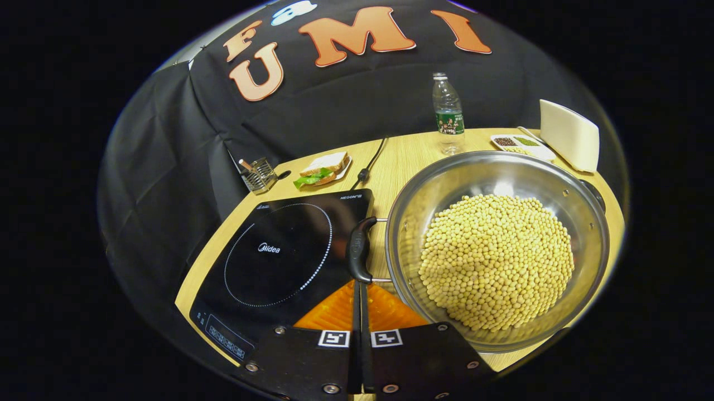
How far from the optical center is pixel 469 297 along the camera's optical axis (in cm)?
12.9

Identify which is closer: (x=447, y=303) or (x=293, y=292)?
(x=447, y=303)

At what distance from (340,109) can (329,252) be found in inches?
23.71

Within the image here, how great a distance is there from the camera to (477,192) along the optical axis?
0.225 meters

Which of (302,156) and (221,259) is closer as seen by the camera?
(221,259)

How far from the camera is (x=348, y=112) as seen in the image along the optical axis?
1.914 feet

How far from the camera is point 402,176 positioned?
36.3 cm

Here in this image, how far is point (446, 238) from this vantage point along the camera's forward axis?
0.195m

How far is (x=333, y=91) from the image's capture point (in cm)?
52.6

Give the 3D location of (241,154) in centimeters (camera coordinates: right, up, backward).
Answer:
(-63.2, 30.8, -78.6)

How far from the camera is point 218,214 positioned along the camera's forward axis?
0.697 m

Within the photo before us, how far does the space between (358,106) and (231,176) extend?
0.753m

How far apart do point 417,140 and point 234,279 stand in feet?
1.903

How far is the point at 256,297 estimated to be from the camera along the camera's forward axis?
0.518 ft

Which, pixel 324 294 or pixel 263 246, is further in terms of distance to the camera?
pixel 263 246

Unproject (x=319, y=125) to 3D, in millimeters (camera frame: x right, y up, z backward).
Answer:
(-156, 359, -637)

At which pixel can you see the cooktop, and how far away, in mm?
(279, 256), 203 mm

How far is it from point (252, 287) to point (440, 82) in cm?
51.0

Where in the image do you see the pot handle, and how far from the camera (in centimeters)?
[359, 250], 15.5 centimeters
